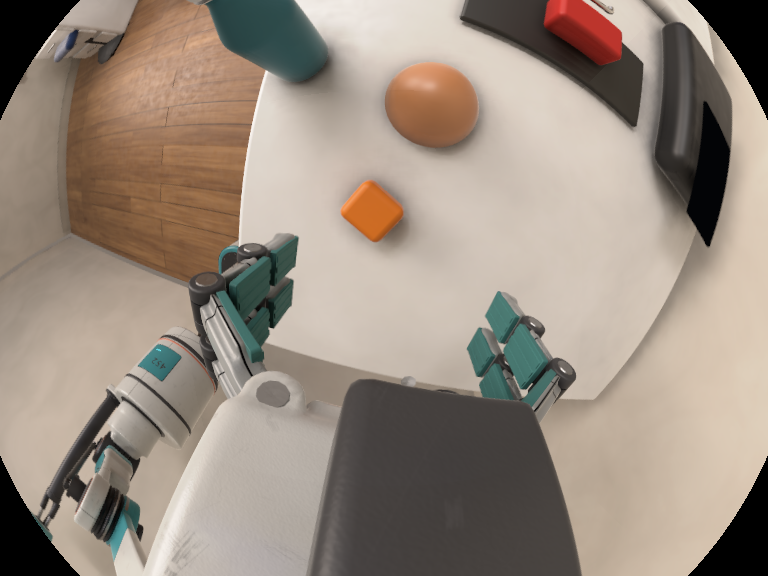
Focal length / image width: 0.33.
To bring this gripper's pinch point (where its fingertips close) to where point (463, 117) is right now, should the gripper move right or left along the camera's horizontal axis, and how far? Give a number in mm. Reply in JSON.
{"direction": "right", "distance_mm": 77}

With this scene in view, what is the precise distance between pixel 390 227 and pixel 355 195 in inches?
2.03

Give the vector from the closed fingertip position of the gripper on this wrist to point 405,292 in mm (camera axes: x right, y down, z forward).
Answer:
(25, 0, 197)

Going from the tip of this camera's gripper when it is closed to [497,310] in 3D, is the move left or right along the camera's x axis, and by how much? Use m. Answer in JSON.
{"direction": "right", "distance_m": 0.062}

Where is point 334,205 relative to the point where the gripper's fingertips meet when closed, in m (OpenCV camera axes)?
(-0.066, -0.107, 0.146)

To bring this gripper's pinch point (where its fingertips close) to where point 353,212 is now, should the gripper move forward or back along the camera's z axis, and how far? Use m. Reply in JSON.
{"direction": "forward", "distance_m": 0.112}

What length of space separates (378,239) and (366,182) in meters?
0.064

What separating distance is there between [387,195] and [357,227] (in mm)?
48

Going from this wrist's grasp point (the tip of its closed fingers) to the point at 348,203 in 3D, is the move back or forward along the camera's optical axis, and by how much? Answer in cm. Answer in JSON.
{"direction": "forward", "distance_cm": 10.9}

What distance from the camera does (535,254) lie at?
12.07 inches

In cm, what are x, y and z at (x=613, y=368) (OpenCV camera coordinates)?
(56.0, 19.7, 41.3)

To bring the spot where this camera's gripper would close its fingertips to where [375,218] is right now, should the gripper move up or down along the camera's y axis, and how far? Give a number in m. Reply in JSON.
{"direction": "up", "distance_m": 0.080}

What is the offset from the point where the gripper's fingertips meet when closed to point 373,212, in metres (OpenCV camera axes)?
(-0.016, -0.086, 0.111)

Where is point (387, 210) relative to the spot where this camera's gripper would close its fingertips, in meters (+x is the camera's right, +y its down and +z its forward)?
(-0.001, -0.088, 0.109)

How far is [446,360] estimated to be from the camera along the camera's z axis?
40.3cm

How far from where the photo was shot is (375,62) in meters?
0.208

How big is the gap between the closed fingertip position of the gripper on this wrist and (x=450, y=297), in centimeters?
21.6

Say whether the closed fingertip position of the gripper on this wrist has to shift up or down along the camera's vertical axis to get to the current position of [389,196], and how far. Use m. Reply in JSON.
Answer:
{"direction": "up", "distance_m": 0.105}

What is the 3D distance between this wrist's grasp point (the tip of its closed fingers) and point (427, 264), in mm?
187

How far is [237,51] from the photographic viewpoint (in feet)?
0.382
